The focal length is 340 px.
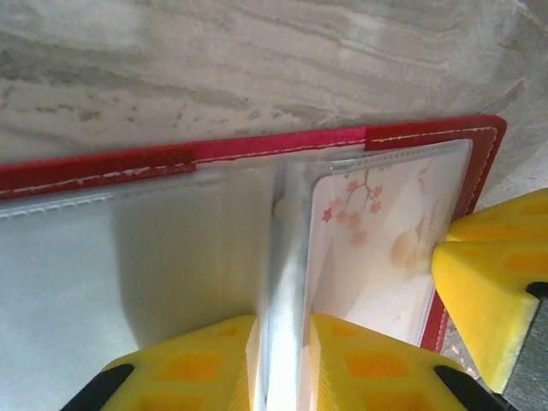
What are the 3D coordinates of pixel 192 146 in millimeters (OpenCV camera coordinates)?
(-17, -12, 66)

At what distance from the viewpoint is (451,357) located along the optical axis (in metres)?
0.187

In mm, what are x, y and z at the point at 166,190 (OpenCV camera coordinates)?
(-22, -3, 66)

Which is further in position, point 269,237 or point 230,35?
point 269,237

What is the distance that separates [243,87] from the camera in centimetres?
6.6

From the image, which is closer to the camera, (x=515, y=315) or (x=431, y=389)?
(x=431, y=389)

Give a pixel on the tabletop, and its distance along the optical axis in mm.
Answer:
(257, 60), 65 mm

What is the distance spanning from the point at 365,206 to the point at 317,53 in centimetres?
4.2

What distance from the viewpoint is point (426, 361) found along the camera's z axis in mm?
64

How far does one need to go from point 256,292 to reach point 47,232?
0.159 feet

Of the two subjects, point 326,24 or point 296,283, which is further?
point 296,283

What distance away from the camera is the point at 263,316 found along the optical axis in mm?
92

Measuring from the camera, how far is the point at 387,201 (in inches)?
3.78

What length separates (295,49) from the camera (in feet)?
0.222

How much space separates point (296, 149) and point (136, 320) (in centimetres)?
5.2

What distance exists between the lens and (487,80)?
0.100 meters

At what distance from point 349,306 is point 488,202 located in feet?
0.243

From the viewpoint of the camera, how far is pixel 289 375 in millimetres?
106

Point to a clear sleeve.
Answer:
(287, 223)
